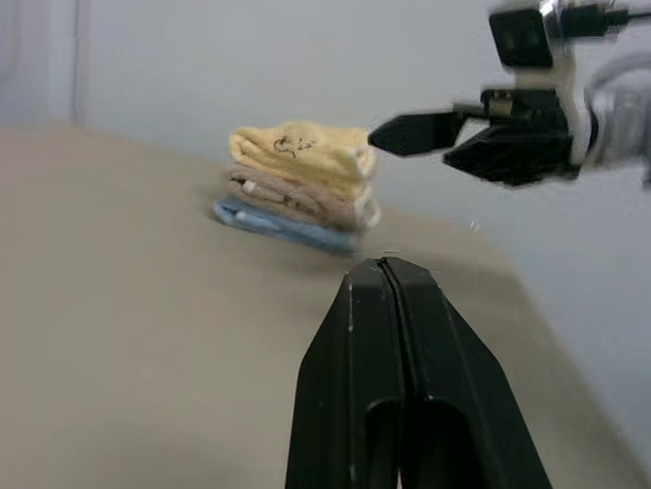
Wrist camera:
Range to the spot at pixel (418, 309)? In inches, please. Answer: About 2.8 inches.
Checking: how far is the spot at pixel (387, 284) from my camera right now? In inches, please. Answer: About 3.1 inches.
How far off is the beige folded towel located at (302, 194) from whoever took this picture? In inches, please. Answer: About 19.7 inches.
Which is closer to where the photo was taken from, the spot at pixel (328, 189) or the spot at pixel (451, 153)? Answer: The spot at pixel (451, 153).
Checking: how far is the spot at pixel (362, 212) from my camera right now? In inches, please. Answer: About 19.6 inches.
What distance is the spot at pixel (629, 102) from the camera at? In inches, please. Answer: About 12.3 inches.
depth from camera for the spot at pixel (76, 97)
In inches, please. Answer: About 34.2 inches.
